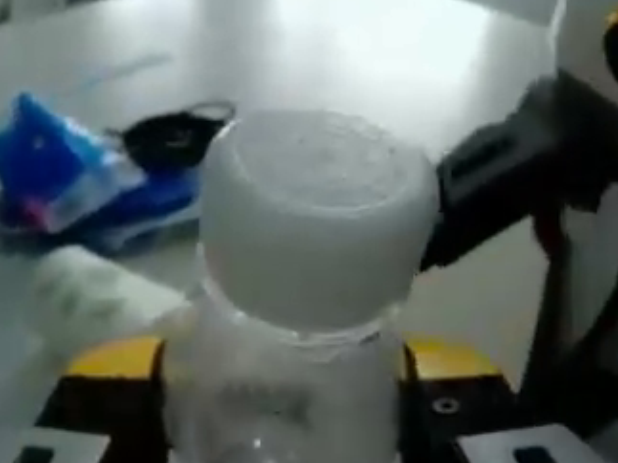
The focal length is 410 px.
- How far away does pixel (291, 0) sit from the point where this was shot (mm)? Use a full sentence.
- The range from the camera to pixel (291, 0) is 1019 mm.
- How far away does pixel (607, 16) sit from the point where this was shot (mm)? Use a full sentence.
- The range from the camera to pixel (607, 16) is 67 mm.
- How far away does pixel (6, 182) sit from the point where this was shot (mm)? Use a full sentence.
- The range from the camera to pixel (6, 182) is 234 mm.
